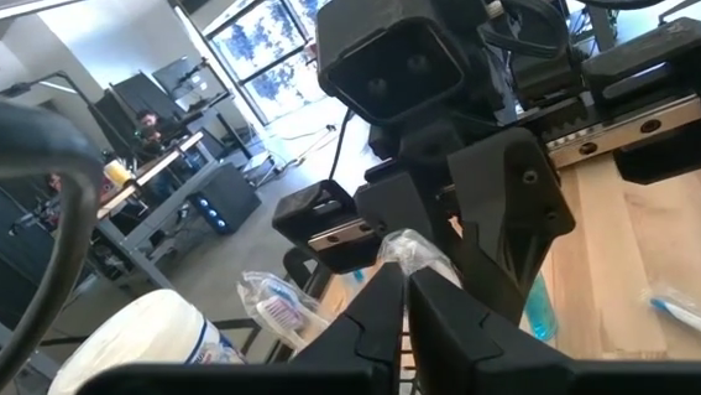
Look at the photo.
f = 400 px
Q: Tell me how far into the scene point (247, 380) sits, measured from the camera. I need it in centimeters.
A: 3.5 cm
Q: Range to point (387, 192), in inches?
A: 6.2 in
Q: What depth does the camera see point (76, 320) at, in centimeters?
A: 404.7 cm
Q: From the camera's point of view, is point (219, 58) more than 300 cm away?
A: yes
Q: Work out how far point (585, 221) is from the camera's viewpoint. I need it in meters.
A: 0.431 m
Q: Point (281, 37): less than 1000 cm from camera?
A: yes
